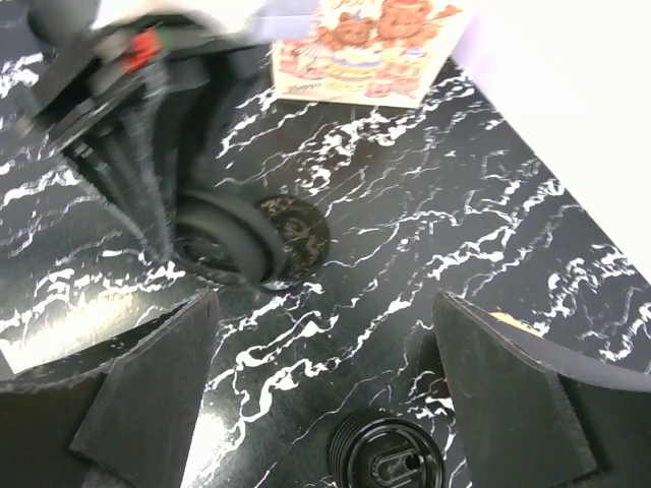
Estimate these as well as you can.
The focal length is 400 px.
1. If the gripper must move toward the round black plastic lid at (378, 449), should it shift left or right in this view?
right
2. Would a leftward sideways sweep of the gripper, in the camera's view, be the direction that could clip the bear card at (369, 51)?
no
3. In top-left-origin pixel coordinates, would checking whether the y of the bear card at (369, 51) is below the y of the round black plastic lid numerically return true?
yes
